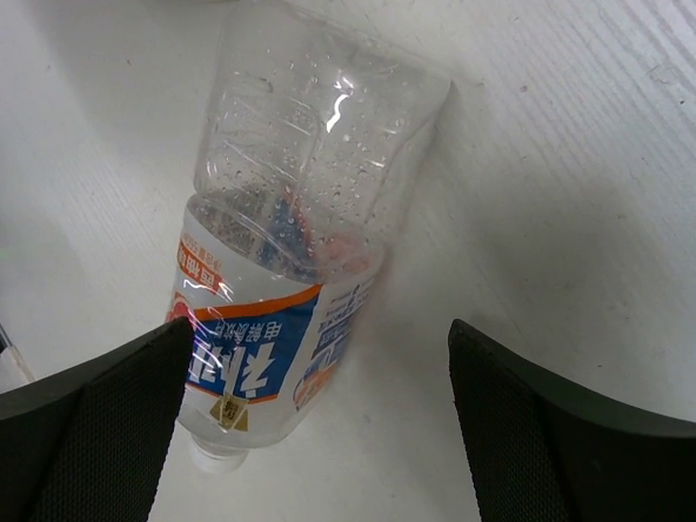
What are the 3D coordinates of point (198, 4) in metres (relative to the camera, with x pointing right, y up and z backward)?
(-0.067, 0.115, -0.206)

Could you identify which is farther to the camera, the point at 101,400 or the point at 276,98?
the point at 276,98

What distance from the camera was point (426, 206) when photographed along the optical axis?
0.175 m

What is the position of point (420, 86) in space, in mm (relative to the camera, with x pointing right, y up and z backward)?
(26, 62, -166)

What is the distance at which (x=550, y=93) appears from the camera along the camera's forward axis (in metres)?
0.146

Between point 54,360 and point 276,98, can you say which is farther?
point 54,360

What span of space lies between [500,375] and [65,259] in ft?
1.046

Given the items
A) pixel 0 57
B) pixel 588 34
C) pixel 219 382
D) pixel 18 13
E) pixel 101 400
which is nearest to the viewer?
pixel 101 400

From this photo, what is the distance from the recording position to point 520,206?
0.520 ft

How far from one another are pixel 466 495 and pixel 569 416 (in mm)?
148

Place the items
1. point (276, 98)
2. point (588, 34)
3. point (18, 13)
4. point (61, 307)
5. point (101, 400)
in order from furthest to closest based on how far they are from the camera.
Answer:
point (61, 307) > point (18, 13) > point (276, 98) > point (588, 34) > point (101, 400)

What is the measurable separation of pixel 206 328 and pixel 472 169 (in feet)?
0.356

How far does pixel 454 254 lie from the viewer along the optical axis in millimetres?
174

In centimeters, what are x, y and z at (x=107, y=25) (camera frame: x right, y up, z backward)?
(-12.5, 12.3, -23.9)

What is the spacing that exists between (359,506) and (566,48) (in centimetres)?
21.9

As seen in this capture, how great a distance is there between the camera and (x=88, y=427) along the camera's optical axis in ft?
0.281

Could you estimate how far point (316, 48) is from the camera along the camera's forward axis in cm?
18.3

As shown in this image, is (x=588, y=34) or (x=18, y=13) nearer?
(x=588, y=34)

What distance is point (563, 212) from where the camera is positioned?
15.2 centimetres

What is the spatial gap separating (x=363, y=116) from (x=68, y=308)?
27.6cm

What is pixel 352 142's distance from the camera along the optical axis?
184 millimetres

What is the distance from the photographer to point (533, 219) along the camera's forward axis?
0.516 ft

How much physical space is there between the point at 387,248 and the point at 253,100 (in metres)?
0.089
